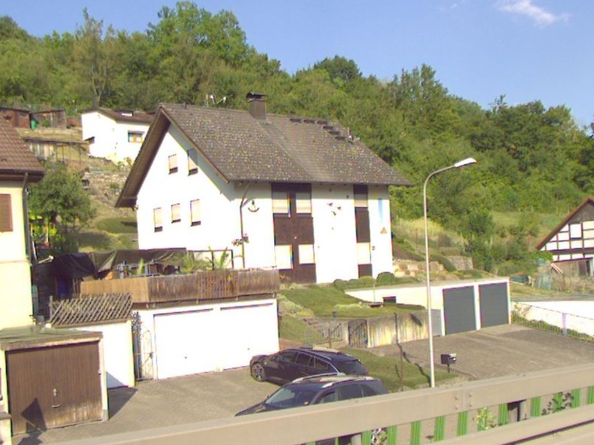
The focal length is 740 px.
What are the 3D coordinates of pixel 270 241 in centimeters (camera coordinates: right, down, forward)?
(-149, 103, 3979)

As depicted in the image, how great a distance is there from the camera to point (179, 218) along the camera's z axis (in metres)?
42.6

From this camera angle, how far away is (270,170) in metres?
39.6

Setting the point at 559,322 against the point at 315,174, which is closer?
the point at 559,322

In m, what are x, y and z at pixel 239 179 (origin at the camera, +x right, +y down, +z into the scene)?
(-3.05, -2.16, 38.78)

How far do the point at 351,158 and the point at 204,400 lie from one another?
25.3 m

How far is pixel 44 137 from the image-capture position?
177 ft

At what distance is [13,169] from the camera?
23473 mm

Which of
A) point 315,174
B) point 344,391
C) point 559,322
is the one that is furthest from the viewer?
point 315,174

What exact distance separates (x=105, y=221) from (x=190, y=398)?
25678 mm

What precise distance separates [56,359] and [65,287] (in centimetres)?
1353

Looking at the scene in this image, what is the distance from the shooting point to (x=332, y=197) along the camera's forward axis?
1706 inches

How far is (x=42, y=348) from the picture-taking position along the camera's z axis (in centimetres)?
1906

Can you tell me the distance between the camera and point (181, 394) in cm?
2369

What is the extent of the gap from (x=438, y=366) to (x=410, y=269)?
21848mm

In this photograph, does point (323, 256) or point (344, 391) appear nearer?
point (344, 391)

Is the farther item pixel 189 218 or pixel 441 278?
pixel 189 218

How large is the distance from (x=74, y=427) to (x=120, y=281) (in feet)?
29.0

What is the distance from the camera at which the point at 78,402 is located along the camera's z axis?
1960cm

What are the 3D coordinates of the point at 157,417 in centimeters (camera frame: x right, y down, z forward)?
(-396, 539, 2051)

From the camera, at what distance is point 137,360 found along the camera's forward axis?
2661cm

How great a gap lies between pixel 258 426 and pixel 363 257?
1119 inches

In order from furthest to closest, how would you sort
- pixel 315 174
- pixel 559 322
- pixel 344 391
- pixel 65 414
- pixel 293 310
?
pixel 315 174
pixel 559 322
pixel 293 310
pixel 65 414
pixel 344 391
